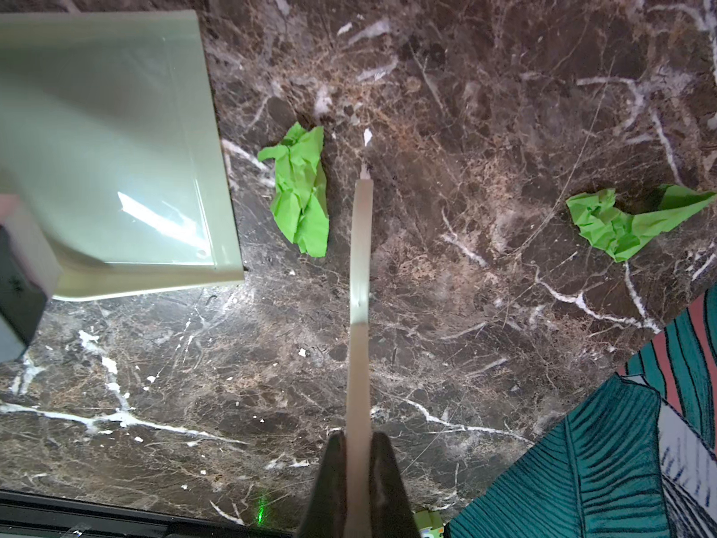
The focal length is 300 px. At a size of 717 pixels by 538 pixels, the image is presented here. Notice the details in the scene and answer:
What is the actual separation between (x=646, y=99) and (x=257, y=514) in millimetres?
482

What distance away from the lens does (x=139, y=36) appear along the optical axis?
14.7 centimetres

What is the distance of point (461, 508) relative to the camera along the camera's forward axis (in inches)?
15.55

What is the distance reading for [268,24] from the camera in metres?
0.155

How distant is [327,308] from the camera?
229 millimetres

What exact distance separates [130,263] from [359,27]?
0.187 meters

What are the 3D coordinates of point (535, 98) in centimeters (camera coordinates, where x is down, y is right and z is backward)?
(-9.9, 11.0, -19.4)

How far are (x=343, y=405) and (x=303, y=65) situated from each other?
9.71 inches

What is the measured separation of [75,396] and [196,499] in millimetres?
154

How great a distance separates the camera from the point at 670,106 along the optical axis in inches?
8.36

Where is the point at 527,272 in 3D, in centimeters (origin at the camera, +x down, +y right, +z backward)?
(0.4, 13.8, -25.0)

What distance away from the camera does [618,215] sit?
0.227m

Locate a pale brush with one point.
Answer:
[359,279]

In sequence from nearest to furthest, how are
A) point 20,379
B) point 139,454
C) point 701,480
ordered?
point 20,379
point 139,454
point 701,480

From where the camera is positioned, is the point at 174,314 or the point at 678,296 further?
the point at 678,296

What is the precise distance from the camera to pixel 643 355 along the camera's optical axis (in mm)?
377

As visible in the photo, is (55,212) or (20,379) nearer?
(55,212)

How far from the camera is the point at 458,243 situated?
22.6 cm
